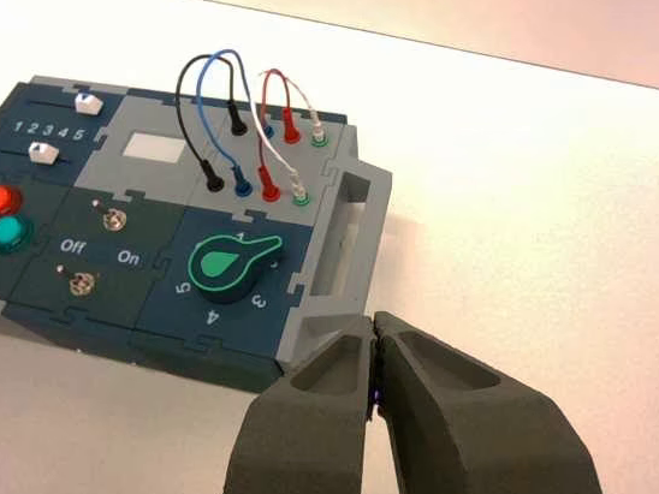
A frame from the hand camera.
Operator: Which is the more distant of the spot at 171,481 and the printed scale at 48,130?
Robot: The printed scale at 48,130
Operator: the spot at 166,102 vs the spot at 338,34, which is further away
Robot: The spot at 338,34
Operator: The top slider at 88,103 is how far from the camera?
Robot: 0.433m
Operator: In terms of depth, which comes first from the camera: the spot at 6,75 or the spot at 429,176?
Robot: The spot at 429,176
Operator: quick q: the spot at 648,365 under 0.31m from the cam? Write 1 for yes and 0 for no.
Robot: 0
